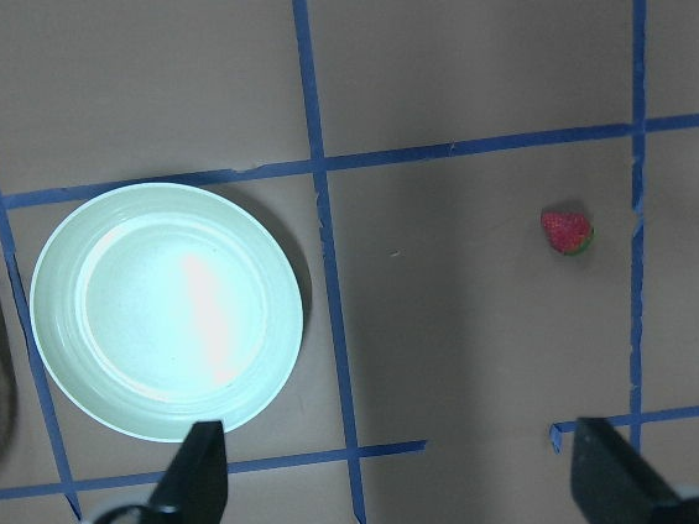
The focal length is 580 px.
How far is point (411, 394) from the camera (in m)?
0.473
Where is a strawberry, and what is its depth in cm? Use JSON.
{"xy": [567, 229], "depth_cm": 41.8}
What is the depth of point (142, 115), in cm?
41.3
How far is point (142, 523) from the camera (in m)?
0.099
